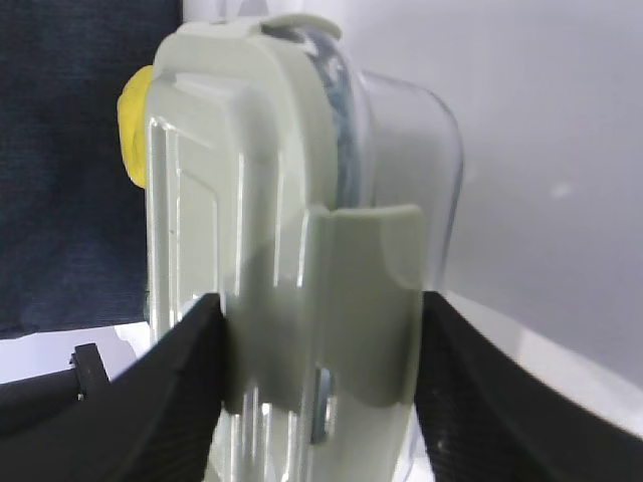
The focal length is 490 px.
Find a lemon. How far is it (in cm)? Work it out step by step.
Pixel: (134, 125)
Endpoints: (129, 178), (135, 73)
Span in pixels = √((135 − 129)² + (178 − 73)²) = 105 px
Real span ≈ 5.5 cm
Depth = focal length × real span ÷ span in pixels = 490 × 5.5 ÷ 105 = 25.7 cm
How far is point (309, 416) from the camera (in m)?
0.098
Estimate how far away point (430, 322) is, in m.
0.103
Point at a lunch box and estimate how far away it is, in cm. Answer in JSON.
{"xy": [292, 201], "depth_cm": 9.1}
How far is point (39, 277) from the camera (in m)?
0.291
